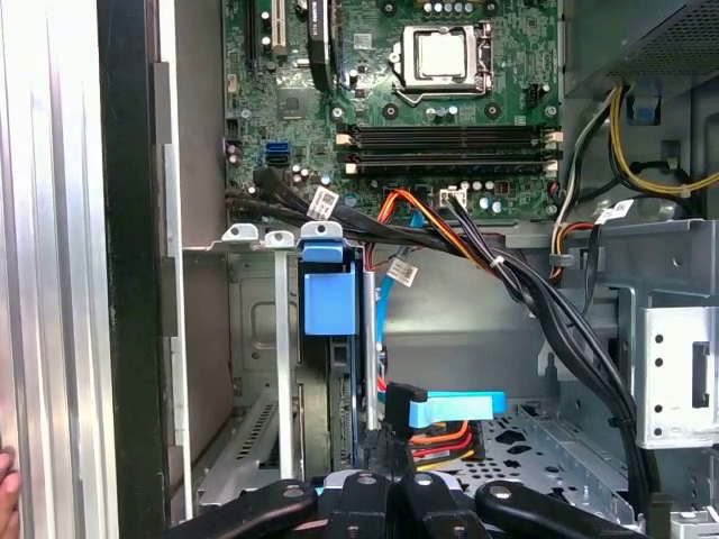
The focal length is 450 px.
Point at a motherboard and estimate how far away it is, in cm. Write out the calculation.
Position in the image: (365, 98)
Edges: (226, 111), (560, 111)
Apparent size = 560 - 226 = 334 px
Physical size ≈ 24.3 cm
Depth = focal length × physical size / apparent size = 450 × 24.3 / 334 = 32.7 cm
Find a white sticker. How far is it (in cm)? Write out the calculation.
Position in the image: (402, 272)
Edges: (390, 266), (414, 278)
Apparent size = √((414 - 390)² + (278 - 266)²) = 27 px
Physical size ≈ 1.8 cm
Depth = focal length × physical size / apparent size = 450 × 1.8 / 27 = 30.0 cm
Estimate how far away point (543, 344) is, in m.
0.29
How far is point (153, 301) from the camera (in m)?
0.17
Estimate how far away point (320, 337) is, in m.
0.19
